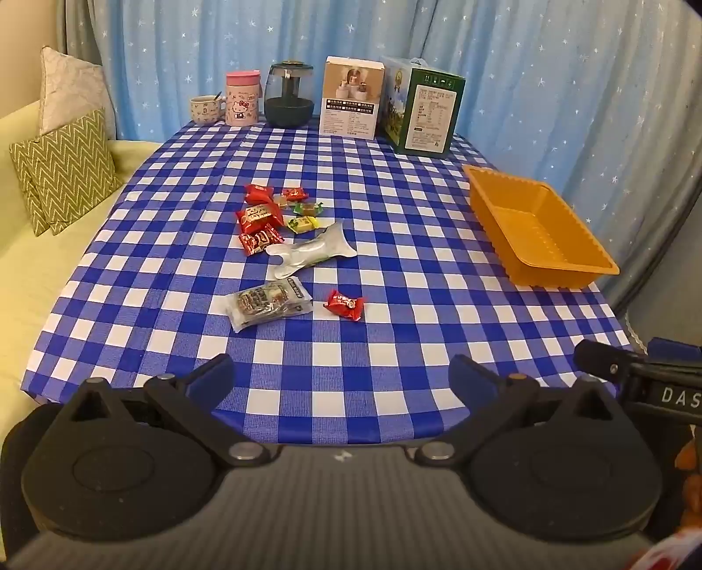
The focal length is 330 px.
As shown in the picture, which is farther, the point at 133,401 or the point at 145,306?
the point at 145,306

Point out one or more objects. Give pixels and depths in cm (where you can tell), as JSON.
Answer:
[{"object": "checkered table", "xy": [395, 211], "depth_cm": 51.0}, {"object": "pale sofa", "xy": [26, 281]}]

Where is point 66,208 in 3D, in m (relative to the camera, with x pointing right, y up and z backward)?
(-1.003, 0.248, -0.863)

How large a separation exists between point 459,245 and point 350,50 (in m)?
0.775

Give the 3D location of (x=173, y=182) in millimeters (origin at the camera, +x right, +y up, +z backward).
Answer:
(-295, 166, -507)

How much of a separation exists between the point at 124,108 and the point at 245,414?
56.30 inches

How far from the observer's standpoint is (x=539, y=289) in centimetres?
41.2

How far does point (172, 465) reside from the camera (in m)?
0.050

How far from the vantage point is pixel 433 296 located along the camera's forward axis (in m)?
0.381

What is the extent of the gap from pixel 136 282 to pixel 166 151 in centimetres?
39.0

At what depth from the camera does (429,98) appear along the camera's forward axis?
1.949ft

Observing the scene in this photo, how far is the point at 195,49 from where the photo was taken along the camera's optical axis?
2.809 feet

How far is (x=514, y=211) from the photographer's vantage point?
568 millimetres

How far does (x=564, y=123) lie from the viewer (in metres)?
0.815

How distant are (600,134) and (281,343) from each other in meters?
1.170

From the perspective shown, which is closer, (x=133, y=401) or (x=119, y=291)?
(x=133, y=401)

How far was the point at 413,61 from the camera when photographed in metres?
0.650
